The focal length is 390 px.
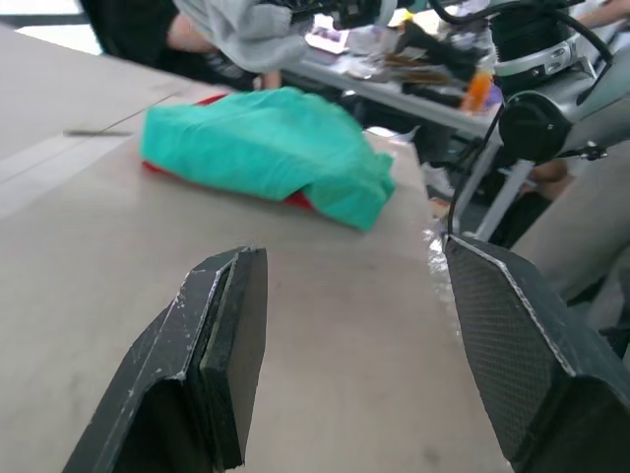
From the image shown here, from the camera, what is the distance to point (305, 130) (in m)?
0.426

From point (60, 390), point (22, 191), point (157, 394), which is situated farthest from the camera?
point (22, 191)

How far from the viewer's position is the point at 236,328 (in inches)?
2.53

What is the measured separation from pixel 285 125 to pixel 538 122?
0.240 meters

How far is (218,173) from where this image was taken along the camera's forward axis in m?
0.348

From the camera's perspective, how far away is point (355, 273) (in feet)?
1.098

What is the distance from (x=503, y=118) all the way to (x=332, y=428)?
298 millimetres

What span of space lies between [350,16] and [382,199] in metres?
0.163

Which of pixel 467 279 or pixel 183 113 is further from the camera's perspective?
pixel 183 113

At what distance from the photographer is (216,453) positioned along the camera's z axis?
0.064 metres

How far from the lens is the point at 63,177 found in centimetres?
35.6

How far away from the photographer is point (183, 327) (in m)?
0.062

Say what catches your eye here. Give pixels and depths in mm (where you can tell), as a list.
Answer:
- shorts (267, 149): 356 mm
- t-shirt (300, 201)

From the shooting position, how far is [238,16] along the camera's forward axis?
270 mm

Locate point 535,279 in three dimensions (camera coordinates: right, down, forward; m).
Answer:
(0.039, 0.008, 0.068)

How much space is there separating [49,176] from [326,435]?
0.332 m

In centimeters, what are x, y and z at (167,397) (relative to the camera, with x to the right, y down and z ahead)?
(-2.1, 2.3, 5.5)

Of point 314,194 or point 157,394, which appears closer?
point 157,394
